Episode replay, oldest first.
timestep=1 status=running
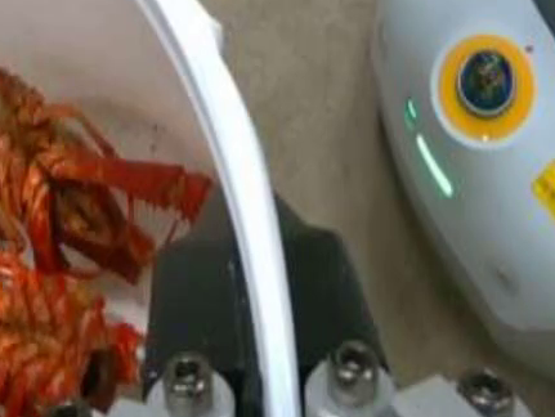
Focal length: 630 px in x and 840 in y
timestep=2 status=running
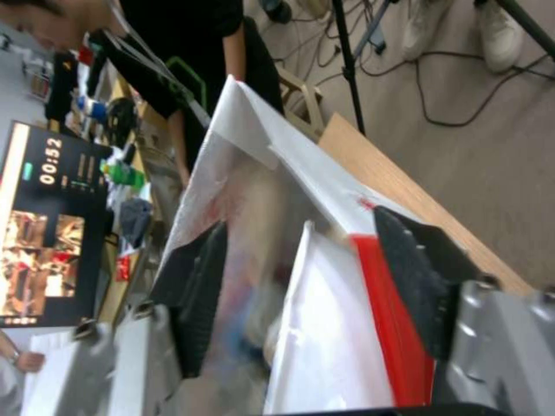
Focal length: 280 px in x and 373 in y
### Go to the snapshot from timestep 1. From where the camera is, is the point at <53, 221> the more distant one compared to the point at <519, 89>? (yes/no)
no

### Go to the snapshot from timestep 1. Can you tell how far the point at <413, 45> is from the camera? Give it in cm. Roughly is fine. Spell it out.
sixty-seven centimetres

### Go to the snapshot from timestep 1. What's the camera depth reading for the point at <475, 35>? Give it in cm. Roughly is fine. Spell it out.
sixty-three centimetres

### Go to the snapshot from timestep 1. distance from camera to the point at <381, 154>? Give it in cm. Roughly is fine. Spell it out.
eighty-nine centimetres

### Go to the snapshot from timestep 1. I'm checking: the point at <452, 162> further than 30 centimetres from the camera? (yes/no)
yes

